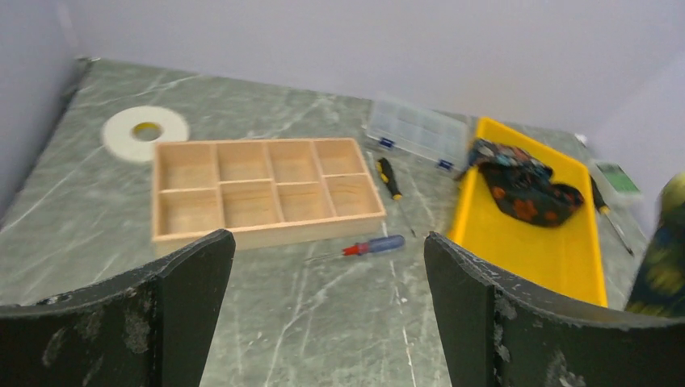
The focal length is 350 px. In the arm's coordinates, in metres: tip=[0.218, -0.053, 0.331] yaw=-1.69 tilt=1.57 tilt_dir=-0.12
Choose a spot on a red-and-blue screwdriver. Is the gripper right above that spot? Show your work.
Red-and-blue screwdriver: at (386, 243)
Where the gripper would land: (258, 385)
Gap right in the image: about 0.161 m
Gap up in the image: about 0.198 m
Image right, in the arm's axes = (cos(yaw), sin(yaw)) = (cos(-1.69), sin(-1.69)) = (-0.119, -0.993)
Image up, in the arm's axes = (-sin(yaw), cos(yaw)) = (0.993, -0.119)
Move = gap right * image right + gap up * image up = 0.161 * (-0.119, -0.993) + 0.198 * (0.993, -0.119) = (0.177, -0.183) m
Target = tip + move = (0.218, -0.053) + (0.177, -0.183) = (0.395, -0.236) m
Length of the move = sqrt(0.177^2 + (-0.183)^2) = 0.255 m
Lined up (within 0.02 m)? 0.255 >= 0.02, so no
